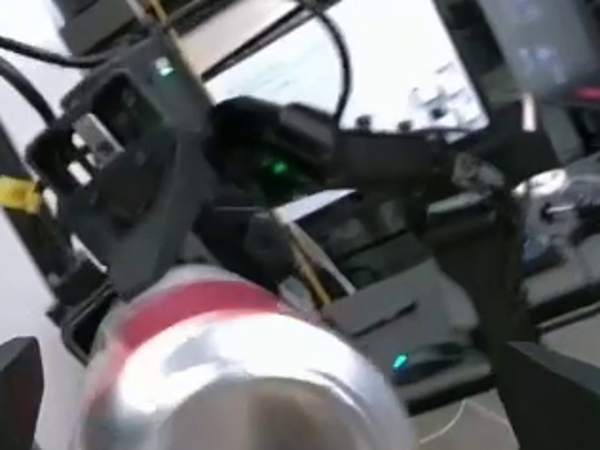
Tell me the distance from the viewpoint to the spot at x=468, y=88. (in feet) 10ft
Which one's nearer, the spot at x=238, y=154 or the spot at x=190, y=105? the spot at x=190, y=105
Looking at this photo, what's the depth of the spot at x=407, y=82? (in feet) 10ft
The spot at x=158, y=12 from the spot at x=468, y=88, distance? (in feet) 5ft
Measure how far the spot at x=407, y=82 and the spot at x=190, y=105 are from each other. (in feet) 10ft
camera distance: the spot at x=242, y=46 less than the spot at x=124, y=173? Yes or no? no
Tell me how far into the scene the spot at x=158, y=12 sits, measured from the camera. (in feet) 11ft
